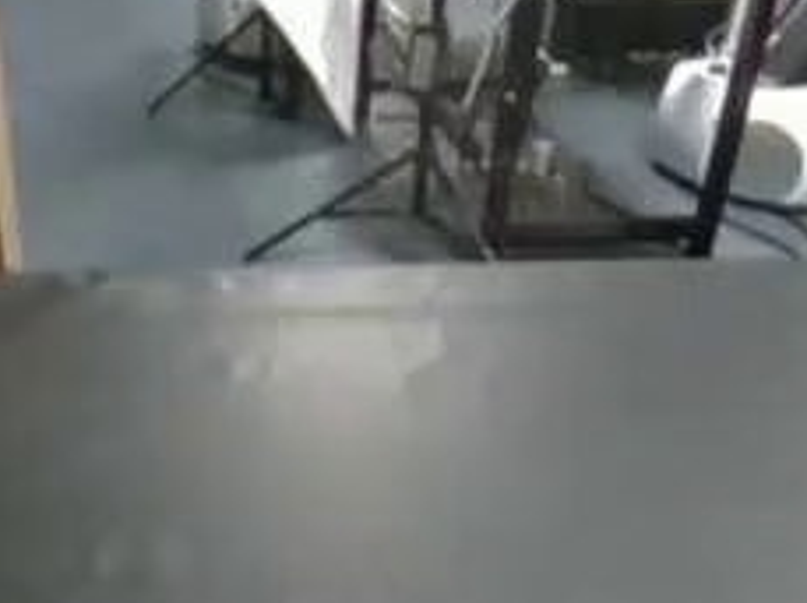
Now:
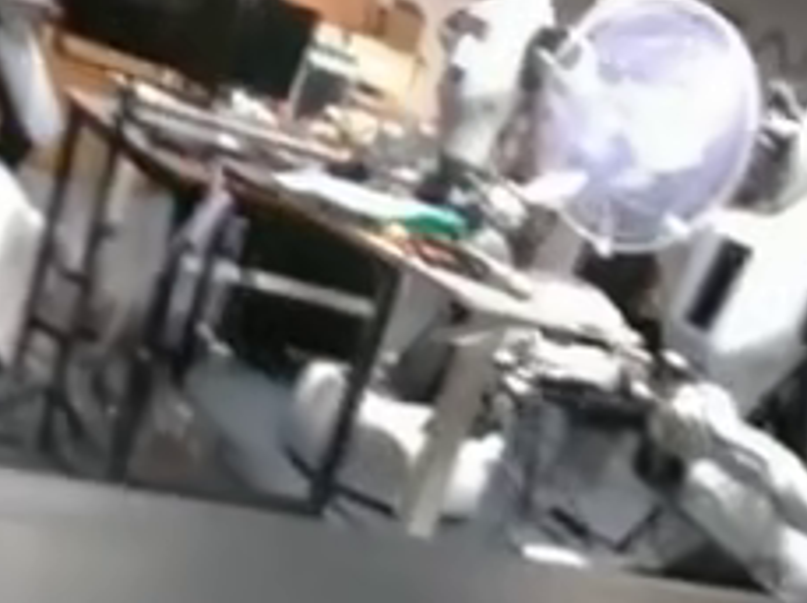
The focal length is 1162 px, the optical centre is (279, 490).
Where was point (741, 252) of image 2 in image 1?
out of view
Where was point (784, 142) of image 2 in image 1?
out of view
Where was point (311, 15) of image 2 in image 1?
out of view
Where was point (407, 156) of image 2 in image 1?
out of view
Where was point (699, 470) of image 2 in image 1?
out of view
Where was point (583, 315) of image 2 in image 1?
out of view
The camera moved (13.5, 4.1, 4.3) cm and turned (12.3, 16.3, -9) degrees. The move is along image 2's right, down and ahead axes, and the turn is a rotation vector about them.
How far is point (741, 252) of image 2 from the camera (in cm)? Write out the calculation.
Match in image 1: out of view, so can't triangulate
Depth ≈ 200.0 cm
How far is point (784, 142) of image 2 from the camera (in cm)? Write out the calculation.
Match in image 1: out of view, so can't triangulate
Depth ≈ 193.9 cm
